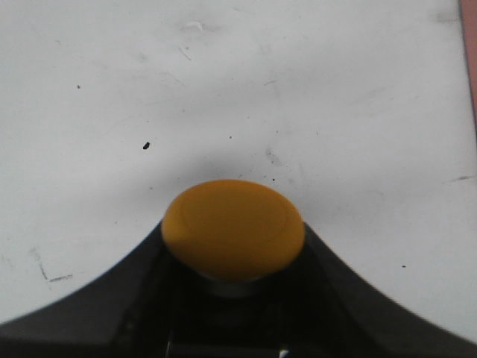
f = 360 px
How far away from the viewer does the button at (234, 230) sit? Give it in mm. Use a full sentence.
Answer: From the viewpoint of this photo, the button at (234, 230) is 96 millimeters away.
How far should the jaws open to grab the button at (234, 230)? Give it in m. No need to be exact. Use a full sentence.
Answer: The breadth of the button at (234, 230) is about 0.04 meters.
